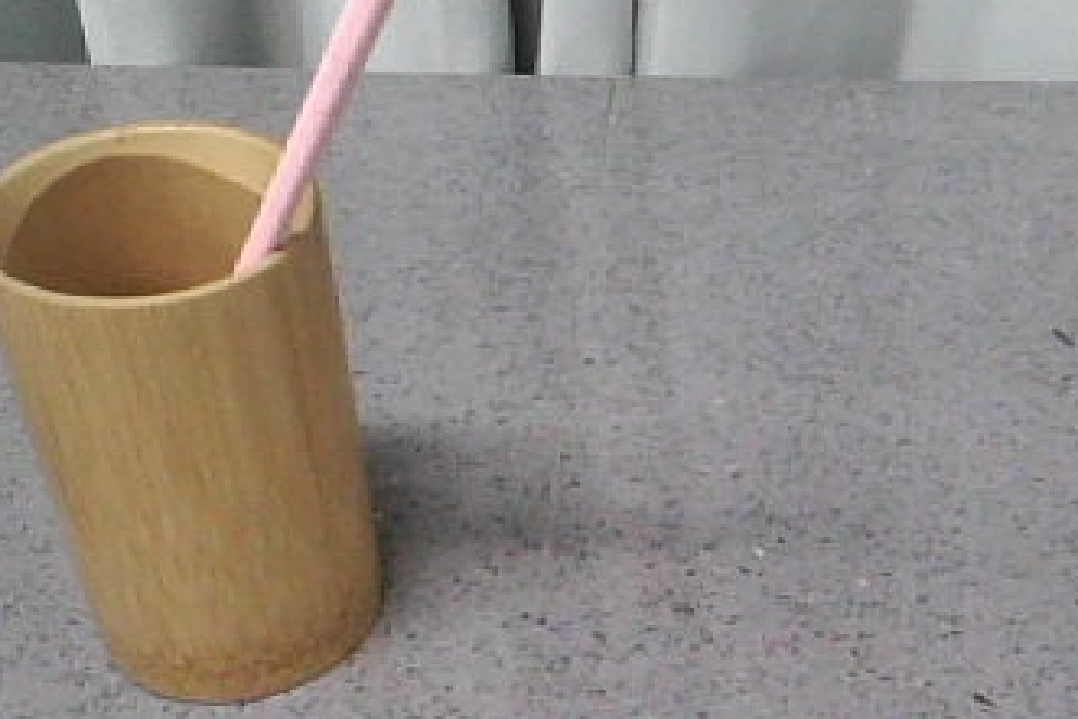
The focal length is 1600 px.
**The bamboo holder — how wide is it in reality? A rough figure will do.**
3 in

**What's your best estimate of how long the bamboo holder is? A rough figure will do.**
6 in

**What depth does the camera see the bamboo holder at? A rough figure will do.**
14 in

